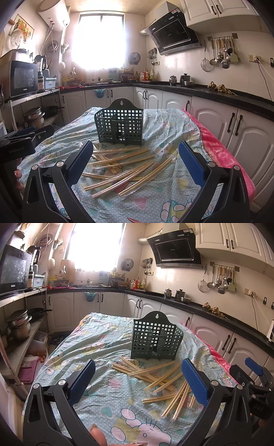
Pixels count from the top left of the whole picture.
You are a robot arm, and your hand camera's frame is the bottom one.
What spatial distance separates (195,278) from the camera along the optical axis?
1.187 meters

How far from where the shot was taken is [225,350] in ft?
1.911

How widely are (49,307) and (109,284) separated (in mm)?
1258

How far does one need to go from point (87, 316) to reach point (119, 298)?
1.073 m

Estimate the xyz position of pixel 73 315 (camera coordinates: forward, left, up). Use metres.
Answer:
(1.342, 0.924, 0.246)

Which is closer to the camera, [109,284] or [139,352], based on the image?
[139,352]

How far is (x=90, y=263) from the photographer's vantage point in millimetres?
1598

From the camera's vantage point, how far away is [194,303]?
4.151ft

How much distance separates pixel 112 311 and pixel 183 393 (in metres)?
1.633

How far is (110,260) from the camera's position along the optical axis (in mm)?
1779

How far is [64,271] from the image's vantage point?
1120 millimetres

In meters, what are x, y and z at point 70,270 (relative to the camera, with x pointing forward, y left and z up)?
(1.391, 1.197, 1.123)

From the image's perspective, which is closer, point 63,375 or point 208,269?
point 63,375

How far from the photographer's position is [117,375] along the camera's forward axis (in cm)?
28.0

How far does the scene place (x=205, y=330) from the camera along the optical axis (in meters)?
0.730

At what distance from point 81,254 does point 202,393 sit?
2.333 meters

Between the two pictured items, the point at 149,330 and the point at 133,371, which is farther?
the point at 149,330
